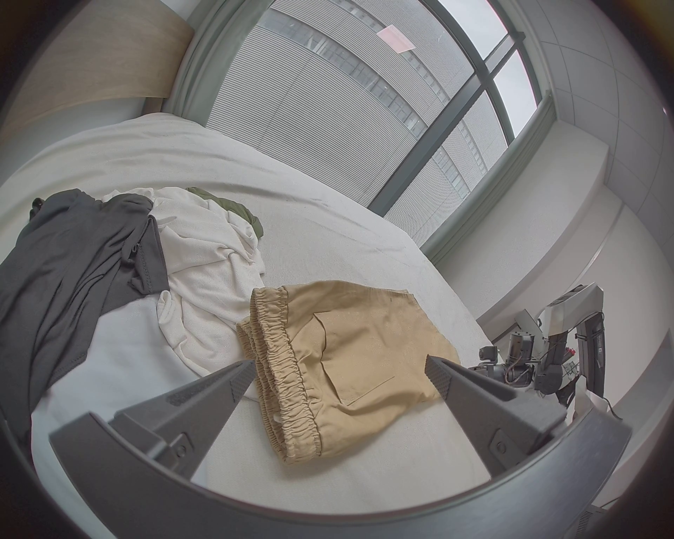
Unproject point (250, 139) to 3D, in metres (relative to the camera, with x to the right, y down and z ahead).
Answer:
(-0.516, -0.781, 0.879)

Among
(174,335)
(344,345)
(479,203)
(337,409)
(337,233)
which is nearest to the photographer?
(174,335)

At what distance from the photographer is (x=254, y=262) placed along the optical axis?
24.3 cm

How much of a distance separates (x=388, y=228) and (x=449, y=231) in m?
0.92

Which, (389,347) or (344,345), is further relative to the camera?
(389,347)

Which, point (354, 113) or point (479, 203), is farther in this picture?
point (479, 203)

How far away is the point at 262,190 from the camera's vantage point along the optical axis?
46.1 cm

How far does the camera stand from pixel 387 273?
0.57 m

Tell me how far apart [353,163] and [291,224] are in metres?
1.04

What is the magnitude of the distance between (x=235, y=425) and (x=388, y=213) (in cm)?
160.4

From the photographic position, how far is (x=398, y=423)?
0.21 metres

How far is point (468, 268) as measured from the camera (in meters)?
1.71

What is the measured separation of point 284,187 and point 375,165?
977mm

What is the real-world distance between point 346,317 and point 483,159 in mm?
2112

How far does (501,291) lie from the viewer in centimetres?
142.8

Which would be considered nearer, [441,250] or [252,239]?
[252,239]

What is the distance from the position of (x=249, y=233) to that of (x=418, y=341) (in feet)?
1.24

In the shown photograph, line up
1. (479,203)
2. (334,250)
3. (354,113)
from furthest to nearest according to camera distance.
(479,203) → (354,113) → (334,250)

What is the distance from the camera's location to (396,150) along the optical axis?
1212 mm

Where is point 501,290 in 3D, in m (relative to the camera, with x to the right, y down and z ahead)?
(1.658, 0.206, 1.432)

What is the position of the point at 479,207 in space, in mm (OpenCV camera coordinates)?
(1469, -638, 1514)

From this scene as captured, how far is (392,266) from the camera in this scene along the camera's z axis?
25.15 inches

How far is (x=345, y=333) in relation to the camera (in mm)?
232
